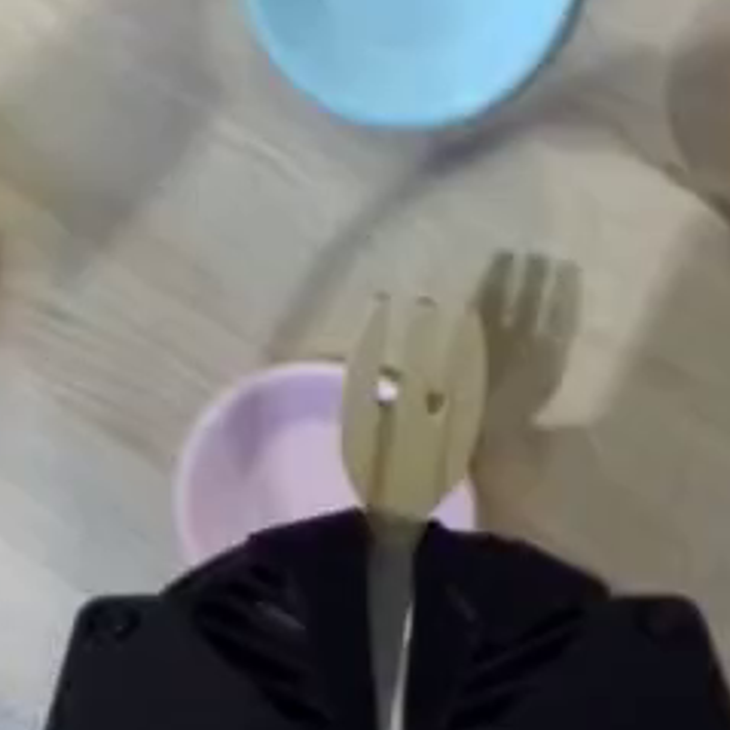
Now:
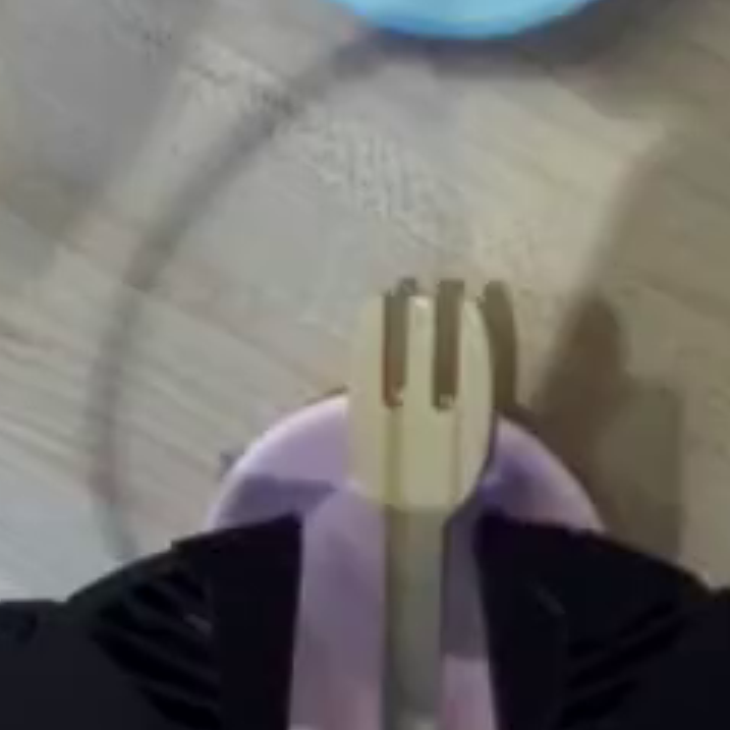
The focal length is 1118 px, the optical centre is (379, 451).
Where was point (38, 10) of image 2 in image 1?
[101, 86]
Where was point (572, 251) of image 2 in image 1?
[466, 279]
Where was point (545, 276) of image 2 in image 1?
[450, 295]
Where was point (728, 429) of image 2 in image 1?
[570, 411]
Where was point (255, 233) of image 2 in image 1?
[244, 253]
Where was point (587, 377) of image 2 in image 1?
hidden
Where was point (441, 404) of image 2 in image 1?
moved
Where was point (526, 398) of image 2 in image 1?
hidden
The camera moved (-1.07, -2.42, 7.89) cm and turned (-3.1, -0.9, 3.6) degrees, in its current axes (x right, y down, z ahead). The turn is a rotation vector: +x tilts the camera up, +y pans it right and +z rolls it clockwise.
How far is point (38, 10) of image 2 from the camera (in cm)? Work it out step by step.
Match in image 1: (101, 86)
Lens distortion: small
Without the rotation = (101, 86) rotated by (3.1, 0.9, -3.6) degrees = (90, 38)
Shift in x = 90 - 38 = 52 px
Pixels from centre = 90 - 379 = -289 px
Depth = (focal length * move right - pixels from centre * move ahead) / shift = (1118 * (-1.07) - (-289) * 7.89) / 52 = (-1196.26 - (-2280.21)) / 52 = 1083.95 / 52 = 20.8 cm
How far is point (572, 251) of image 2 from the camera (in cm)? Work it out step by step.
Match in image 1: (466, 279)
Lens distortion: small
Without the rotation = (466, 279) rotated by (3.1, 0.9, -3.6) degrees = (472, 211)
Shift in x = 472 - 572 = -100 px
Pixels from centre = 472 - 379 = 93 px
Depth = (focal length * move right - pixels from centre * move ahead) / shift = (1118 * (-1.07) - 93 * 7.89) / (-100) = (-1196.26 - 733.77) / (-100) = -1930.03 / (-100) = 19.3 cm
